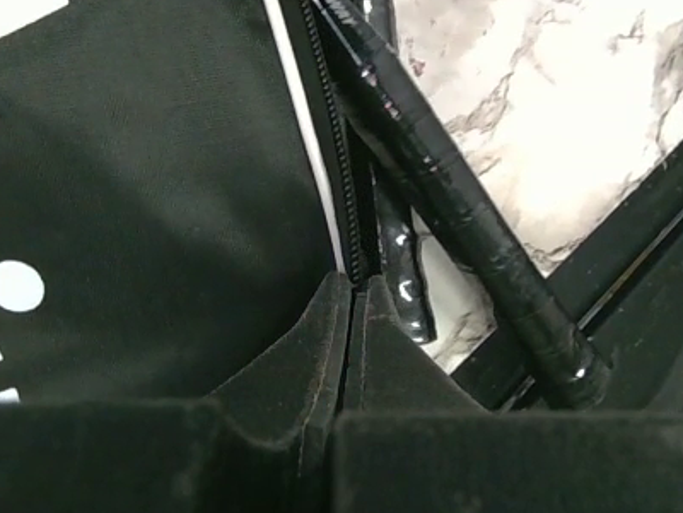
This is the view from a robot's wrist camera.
Between the spot at pixel (671, 291) and the bag @ (159, 149), which is further from where the shot was taken?
Answer:
spot at pixel (671, 291)
Estimate how far the spot at pixel (140, 132) lies from the spot at pixel (511, 359) in the physical scene. (in cm)
Answer:
19.2
How far is the spot at pixel (222, 4) from me, looking through this camera? (in cm)
Answer:
14.8
